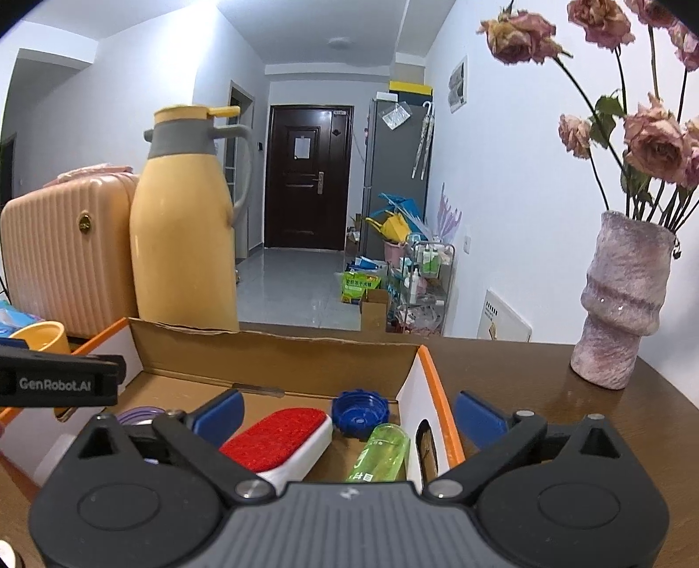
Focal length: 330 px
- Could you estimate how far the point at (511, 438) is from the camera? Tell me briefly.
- Approximately 7.0 cm.
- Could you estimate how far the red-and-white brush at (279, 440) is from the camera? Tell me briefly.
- Approximately 18.9 cm.
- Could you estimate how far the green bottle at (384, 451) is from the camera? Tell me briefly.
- Approximately 21.9 cm.
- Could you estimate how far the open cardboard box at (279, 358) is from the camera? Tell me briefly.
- Approximately 31.2 cm.
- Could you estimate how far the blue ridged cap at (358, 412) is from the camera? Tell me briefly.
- Approximately 27.8 cm.
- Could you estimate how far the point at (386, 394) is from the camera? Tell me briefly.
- Approximately 31.7 cm.
